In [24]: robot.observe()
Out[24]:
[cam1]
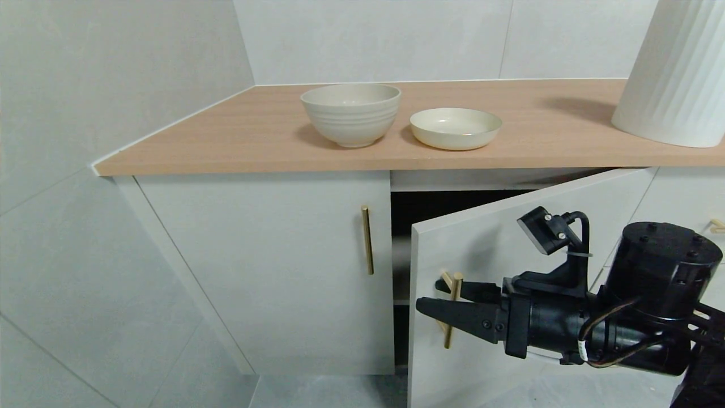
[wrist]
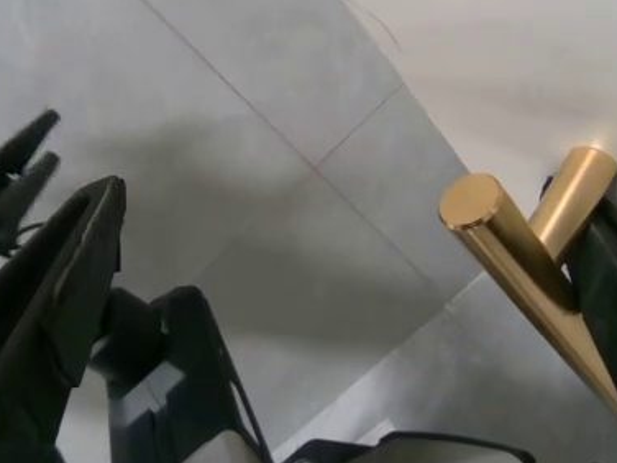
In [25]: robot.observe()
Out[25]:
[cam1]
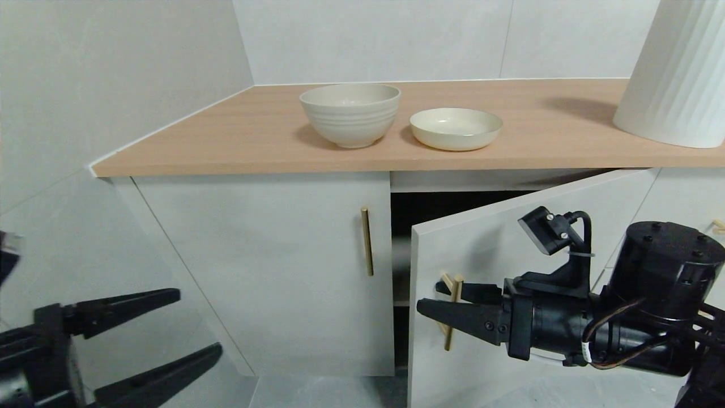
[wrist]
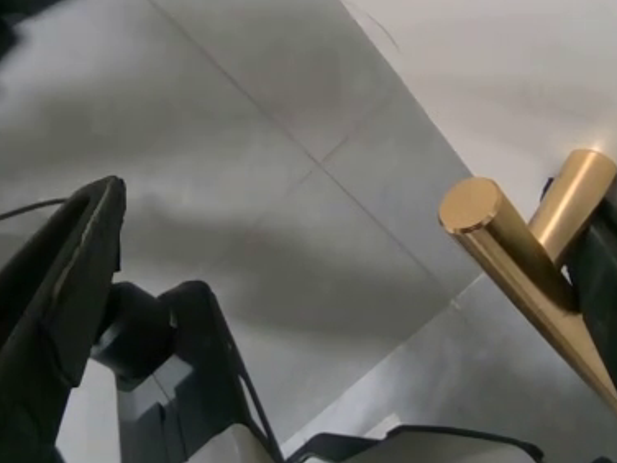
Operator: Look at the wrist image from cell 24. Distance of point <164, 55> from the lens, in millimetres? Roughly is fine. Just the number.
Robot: 493
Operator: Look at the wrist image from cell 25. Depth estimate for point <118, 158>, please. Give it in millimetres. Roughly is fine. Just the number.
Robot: 554
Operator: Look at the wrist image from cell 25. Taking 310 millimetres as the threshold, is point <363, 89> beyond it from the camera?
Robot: Yes.
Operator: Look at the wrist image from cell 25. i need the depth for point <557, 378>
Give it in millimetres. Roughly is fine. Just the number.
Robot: 756
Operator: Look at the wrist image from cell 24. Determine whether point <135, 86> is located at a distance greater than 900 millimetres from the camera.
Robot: No.
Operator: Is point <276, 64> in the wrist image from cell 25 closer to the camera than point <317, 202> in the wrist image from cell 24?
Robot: Yes.
